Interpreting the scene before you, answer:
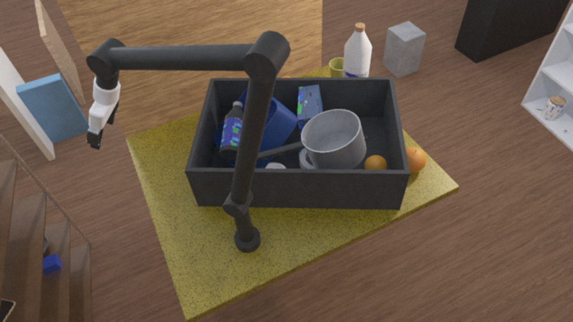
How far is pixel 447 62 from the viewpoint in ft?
8.905

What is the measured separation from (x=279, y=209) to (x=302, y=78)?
0.439m

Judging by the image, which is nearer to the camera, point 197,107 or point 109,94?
point 109,94

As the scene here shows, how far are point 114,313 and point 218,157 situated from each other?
2.979 ft

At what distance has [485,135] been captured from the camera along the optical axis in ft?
7.470

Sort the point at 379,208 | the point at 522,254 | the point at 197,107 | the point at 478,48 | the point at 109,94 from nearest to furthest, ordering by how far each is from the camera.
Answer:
the point at 109,94, the point at 379,208, the point at 197,107, the point at 522,254, the point at 478,48

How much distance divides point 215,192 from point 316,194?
28.8cm

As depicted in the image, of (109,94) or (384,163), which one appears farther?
(384,163)

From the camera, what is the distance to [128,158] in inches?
90.77

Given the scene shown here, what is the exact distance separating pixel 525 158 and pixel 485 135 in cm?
23.6

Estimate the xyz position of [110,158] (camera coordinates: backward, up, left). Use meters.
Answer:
(-2.309, 0.013, 0.992)

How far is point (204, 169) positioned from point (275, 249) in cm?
29.4

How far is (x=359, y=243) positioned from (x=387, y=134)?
723 mm

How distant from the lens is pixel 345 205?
1189mm

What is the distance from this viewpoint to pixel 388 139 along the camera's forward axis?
1320 millimetres

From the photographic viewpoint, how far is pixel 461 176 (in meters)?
2.103

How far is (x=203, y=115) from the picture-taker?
1249mm

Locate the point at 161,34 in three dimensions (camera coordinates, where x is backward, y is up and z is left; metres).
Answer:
(-1.397, 0.432, 0.428)

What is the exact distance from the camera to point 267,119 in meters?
1.307

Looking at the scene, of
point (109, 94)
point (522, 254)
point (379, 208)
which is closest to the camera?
point (109, 94)

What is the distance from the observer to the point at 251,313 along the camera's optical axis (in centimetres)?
170.1

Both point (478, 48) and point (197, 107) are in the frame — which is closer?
point (197, 107)

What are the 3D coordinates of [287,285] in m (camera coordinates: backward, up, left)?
(-1.772, -0.540, -0.004)
